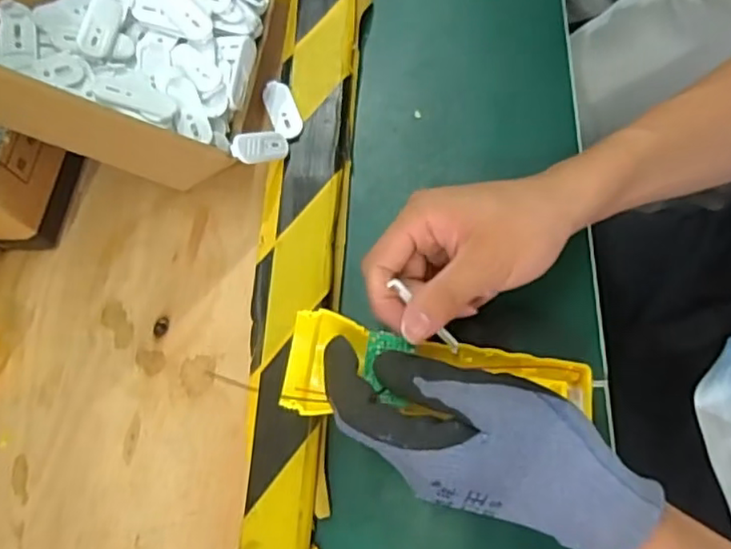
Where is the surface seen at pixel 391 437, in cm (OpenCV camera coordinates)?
(1.3, 7.3, 29.3)

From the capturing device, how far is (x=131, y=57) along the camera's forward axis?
1.308ft

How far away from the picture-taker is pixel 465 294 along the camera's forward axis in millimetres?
317

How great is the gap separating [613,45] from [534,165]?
1.060ft

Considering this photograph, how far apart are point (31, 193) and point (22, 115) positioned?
0.205 ft

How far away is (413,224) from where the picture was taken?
1.065 feet

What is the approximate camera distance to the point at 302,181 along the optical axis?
1.362 feet

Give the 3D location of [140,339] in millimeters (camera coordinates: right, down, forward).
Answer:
(-136, 38, 395)

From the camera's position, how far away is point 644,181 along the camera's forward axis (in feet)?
1.161

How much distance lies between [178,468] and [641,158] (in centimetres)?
31.5

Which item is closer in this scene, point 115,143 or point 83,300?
point 115,143

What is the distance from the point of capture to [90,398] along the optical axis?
387 millimetres

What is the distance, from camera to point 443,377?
0.300 metres

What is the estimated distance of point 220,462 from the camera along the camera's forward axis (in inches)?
14.20

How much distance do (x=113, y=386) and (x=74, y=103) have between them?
0.166 meters

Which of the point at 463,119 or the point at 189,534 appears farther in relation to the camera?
the point at 463,119

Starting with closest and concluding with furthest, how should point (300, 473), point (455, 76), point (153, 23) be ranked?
point (300, 473) < point (153, 23) < point (455, 76)

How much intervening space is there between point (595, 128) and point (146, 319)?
504 mm

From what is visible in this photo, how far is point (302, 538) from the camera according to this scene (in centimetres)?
34.0

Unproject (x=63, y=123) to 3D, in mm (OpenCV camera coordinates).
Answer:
(-165, -85, 347)

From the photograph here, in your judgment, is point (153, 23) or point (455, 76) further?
point (455, 76)

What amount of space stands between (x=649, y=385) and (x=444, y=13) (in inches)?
13.14

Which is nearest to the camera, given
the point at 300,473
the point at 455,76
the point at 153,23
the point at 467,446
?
the point at 467,446
